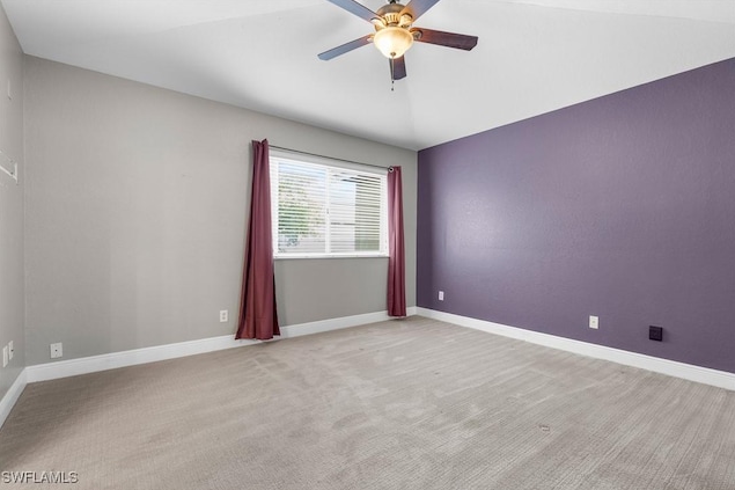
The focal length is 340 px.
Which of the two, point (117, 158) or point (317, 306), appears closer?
point (117, 158)

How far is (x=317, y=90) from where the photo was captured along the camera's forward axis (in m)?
3.26

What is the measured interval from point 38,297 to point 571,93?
4944 millimetres

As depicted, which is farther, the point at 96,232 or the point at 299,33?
the point at 96,232

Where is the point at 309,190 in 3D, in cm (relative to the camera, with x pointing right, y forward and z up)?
(-71, 421, 67)

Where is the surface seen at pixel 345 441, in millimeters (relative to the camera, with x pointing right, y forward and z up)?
(-122, 1905, -1093)

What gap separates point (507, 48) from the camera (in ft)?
8.47

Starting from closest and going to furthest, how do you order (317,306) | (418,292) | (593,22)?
(593,22)
(317,306)
(418,292)

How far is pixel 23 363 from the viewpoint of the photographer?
257 cm

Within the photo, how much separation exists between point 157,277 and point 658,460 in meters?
3.81

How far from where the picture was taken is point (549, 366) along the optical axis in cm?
311

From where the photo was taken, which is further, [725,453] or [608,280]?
[608,280]

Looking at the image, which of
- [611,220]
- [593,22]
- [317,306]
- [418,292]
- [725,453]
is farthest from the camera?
[418,292]

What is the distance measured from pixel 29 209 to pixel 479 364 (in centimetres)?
393

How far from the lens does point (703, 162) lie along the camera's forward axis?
2802 mm

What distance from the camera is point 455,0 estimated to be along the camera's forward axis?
2.08 metres

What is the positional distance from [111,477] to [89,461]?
224 millimetres

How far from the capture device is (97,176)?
291 cm

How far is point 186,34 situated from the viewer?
7.94 ft

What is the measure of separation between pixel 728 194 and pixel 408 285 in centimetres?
350

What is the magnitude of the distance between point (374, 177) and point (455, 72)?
6.89 feet

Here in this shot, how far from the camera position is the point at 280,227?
400 cm

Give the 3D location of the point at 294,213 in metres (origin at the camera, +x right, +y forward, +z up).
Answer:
(-0.87, 4.09, 0.37)
